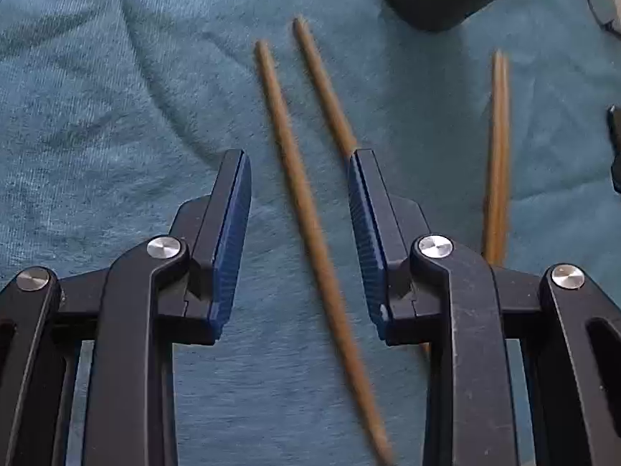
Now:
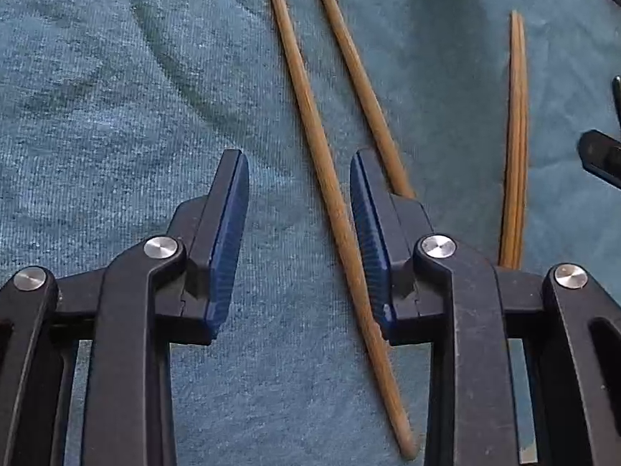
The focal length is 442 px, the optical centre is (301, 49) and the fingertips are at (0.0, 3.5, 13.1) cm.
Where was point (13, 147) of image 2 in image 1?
[36, 176]
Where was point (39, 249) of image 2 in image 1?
[55, 259]
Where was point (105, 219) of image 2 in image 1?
[110, 237]
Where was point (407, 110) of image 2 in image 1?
[384, 149]
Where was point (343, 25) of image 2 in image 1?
[324, 73]
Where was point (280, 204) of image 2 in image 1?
[263, 230]
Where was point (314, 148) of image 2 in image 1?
[295, 183]
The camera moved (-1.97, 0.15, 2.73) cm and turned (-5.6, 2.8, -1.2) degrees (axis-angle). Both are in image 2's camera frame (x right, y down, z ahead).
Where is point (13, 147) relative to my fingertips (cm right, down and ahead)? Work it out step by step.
Same point in image 1: (36, 176)
Lens distortion: too large to triangulate
Depth: about 12.5 cm
Right of the camera: about -9.8 cm
Down from the camera: about 3.3 cm
From the fingertips = (right, down, depth) - fingertips = (-9.8, 3.3, 12.5) - (0.0, 3.5, 13.1) = (-9.8, -0.2, -0.6) cm
Between the fingers? no
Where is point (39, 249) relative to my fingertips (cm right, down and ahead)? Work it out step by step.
Same point in image 1: (55, 259)
Lens distortion: too large to triangulate
Depth: about 11.8 cm
Right of the camera: about -8.8 cm
Down from the camera: about 6.7 cm
From the fingertips = (right, down, depth) - fingertips = (-8.8, 6.7, 11.8) - (0.0, 3.5, 13.1) = (-8.8, 3.2, -1.3) cm
Between the fingers? no
